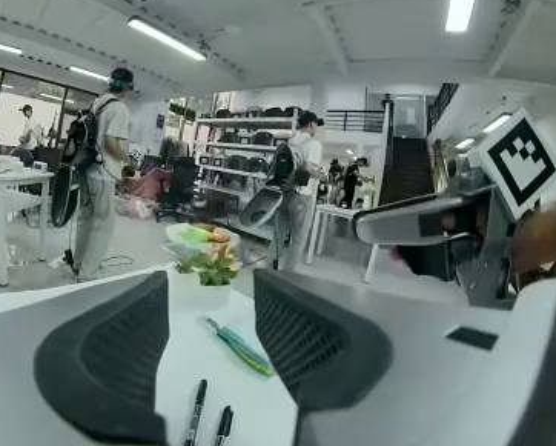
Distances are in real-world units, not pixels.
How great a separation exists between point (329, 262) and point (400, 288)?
95.0cm

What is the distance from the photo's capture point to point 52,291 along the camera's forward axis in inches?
13.78

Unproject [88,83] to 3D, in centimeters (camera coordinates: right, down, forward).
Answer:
(-410.4, -296.5, 332.8)

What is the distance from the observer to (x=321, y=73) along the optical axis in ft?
10.531

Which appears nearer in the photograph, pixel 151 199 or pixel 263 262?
pixel 263 262

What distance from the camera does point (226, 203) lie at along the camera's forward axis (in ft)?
12.464

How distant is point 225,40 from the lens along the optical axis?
2.564 metres

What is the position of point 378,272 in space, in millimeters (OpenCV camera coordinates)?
(1319, 674, 3178)

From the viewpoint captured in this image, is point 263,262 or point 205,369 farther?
point 263,262

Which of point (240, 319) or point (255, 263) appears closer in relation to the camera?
point (240, 319)

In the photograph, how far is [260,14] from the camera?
1.990 m

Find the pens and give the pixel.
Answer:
(194, 428)

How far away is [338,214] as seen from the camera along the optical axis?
293.6 centimetres

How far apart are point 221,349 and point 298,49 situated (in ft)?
11.785

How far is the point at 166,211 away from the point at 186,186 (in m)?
0.536

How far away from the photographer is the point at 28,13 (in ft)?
3.441

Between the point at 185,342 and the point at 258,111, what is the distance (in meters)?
3.593

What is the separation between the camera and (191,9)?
5.956ft
